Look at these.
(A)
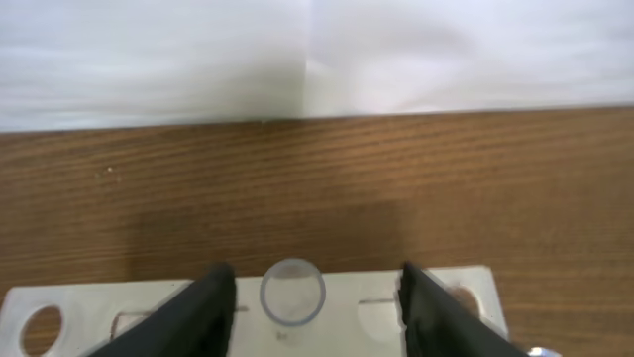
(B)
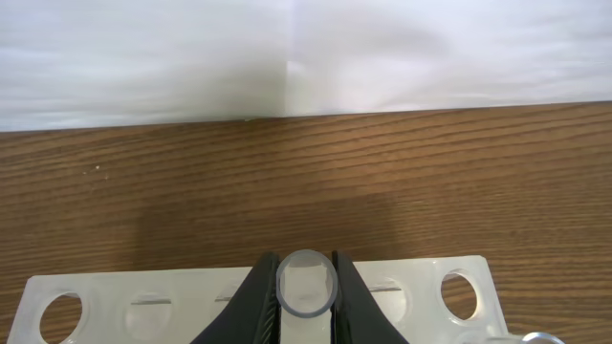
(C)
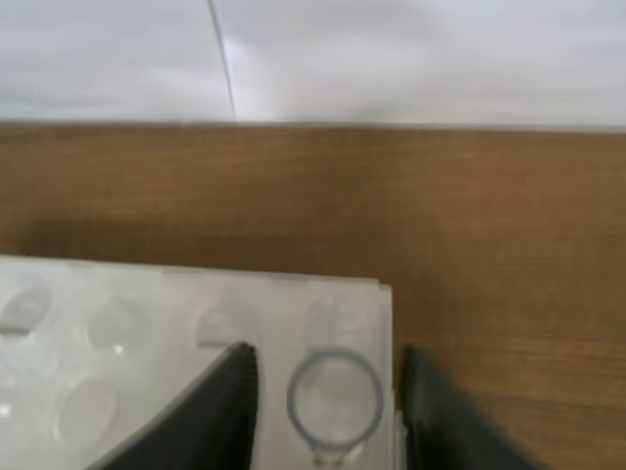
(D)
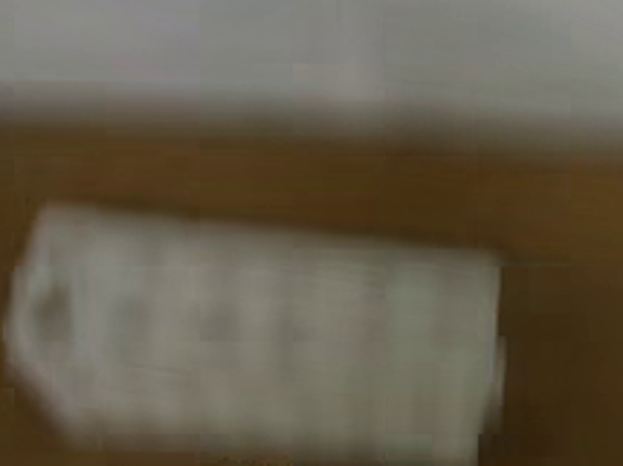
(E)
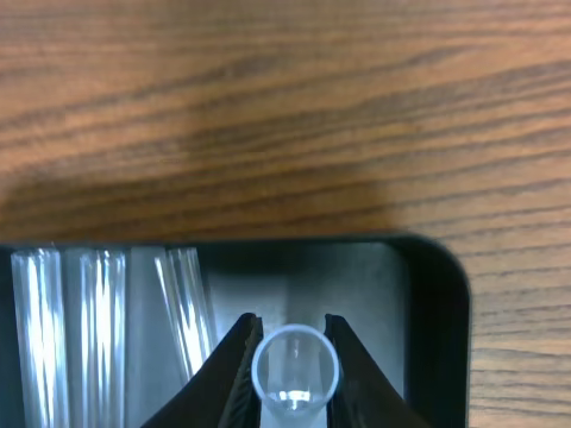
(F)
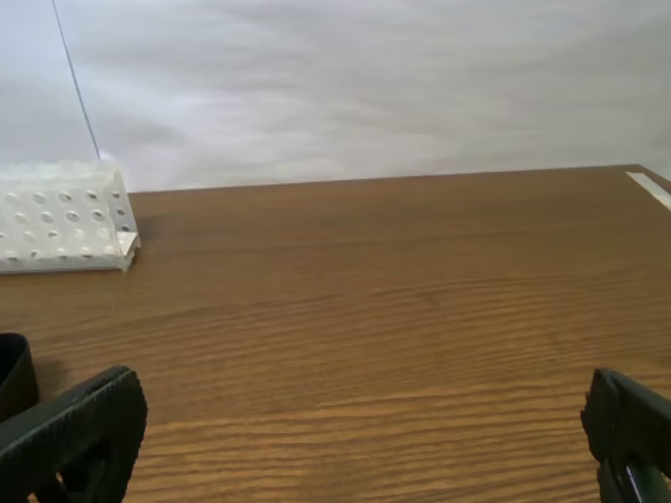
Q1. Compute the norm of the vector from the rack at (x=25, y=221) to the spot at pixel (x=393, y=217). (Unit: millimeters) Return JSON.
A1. {"value_mm": 368}

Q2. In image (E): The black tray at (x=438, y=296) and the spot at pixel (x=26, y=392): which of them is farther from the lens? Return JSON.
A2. {"value": "spot at pixel (x=26, y=392)"}

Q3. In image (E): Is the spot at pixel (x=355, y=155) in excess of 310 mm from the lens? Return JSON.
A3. {"value": false}

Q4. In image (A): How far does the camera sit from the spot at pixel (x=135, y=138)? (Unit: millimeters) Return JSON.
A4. {"value_mm": 254}

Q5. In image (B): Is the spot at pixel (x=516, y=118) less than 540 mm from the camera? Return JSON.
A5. {"value": true}

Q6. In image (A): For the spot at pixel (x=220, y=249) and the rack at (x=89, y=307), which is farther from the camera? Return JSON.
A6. {"value": "spot at pixel (x=220, y=249)"}

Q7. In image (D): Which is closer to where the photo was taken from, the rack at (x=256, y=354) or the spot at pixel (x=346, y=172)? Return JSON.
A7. {"value": "rack at (x=256, y=354)"}

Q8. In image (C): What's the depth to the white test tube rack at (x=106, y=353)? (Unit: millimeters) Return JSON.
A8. {"value_mm": 111}

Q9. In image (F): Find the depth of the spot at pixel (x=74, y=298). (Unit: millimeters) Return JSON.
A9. {"value_mm": 422}

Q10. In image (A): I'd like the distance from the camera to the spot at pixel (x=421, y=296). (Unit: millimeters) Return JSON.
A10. {"value_mm": 77}

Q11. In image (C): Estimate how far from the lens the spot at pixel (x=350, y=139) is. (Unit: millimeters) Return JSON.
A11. {"value_mm": 270}

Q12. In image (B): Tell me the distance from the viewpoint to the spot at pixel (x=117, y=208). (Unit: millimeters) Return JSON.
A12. {"value_mm": 225}

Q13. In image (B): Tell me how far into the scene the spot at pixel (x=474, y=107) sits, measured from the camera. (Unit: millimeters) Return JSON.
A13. {"value_mm": 291}

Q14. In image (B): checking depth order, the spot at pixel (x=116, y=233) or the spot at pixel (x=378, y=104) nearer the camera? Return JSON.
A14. {"value": "spot at pixel (x=116, y=233)"}

